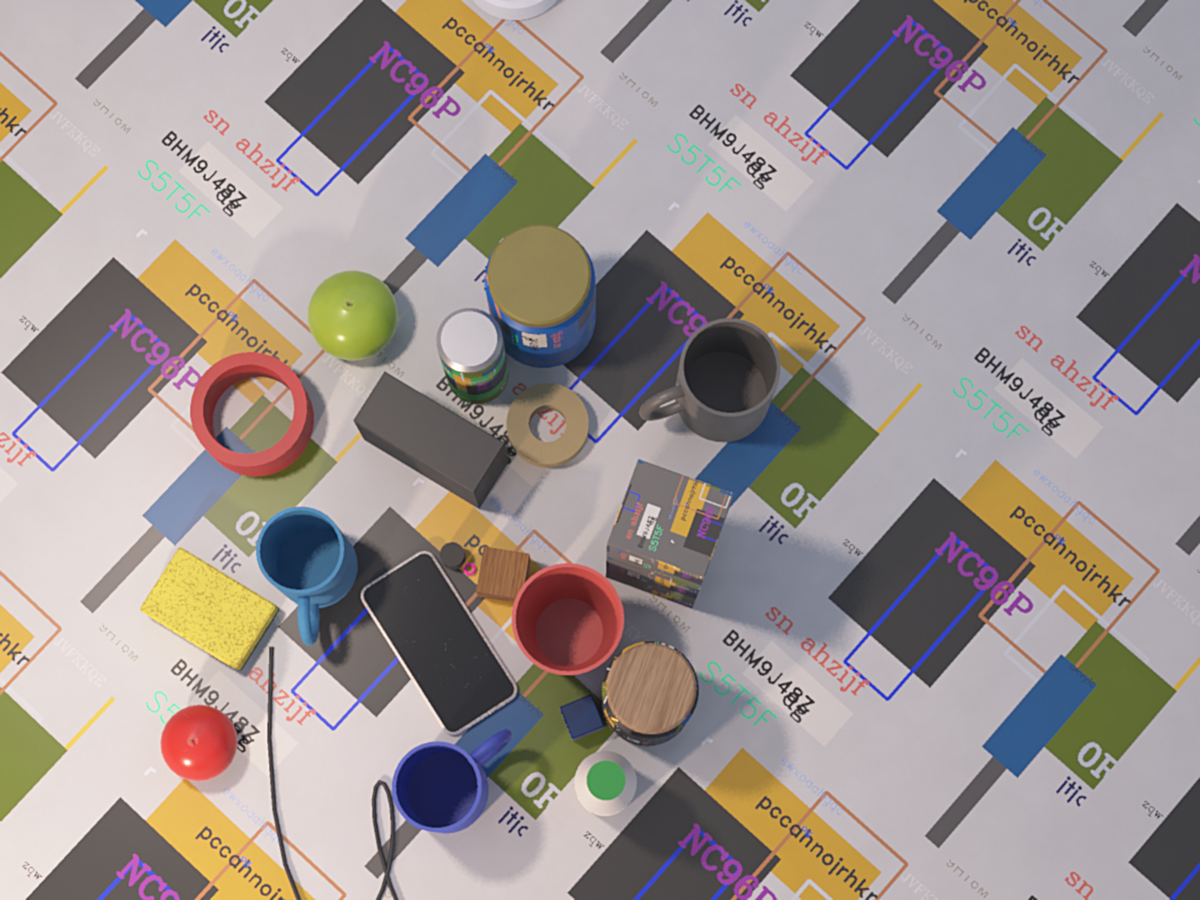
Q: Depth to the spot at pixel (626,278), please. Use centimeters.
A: Approximately 189 cm.
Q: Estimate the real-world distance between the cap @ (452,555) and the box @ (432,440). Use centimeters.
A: Approximately 11 cm.
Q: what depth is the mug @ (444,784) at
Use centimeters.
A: Approximately 180 cm.
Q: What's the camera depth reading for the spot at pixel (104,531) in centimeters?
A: Approximately 185 cm.
